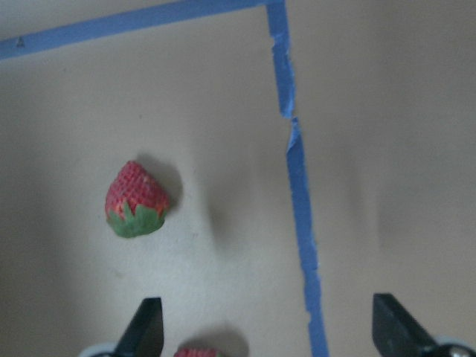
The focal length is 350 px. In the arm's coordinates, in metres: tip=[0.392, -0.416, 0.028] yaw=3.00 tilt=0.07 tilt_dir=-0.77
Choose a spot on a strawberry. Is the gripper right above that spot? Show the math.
Strawberry: at (136, 207)
Spot straight below the gripper: (265, 278)
Offset right in the picture: about -0.061 m
Offset up in the picture: about 0.046 m
Picture right, in the arm's axes = (cos(yaw), sin(yaw)) = (cos(3.00), sin(3.00)) = (-0.990, 0.141)
Picture up, in the arm's axes = (-sin(yaw), cos(yaw)) = (-0.141, -0.990)
Move = offset right * picture right + offset up * picture up = -0.061 * (-0.990, 0.141) + 0.046 * (-0.141, -0.990) = (0.054, -0.054) m
Target = tip + move = (0.392, -0.416) + (0.054, -0.054) = (0.446, -0.470) m
Length of the move = sqrt(0.054^2 + (-0.054)^2) = 0.076 m
Lined up (within 0.02 m)? 0.076 >= 0.02, so no
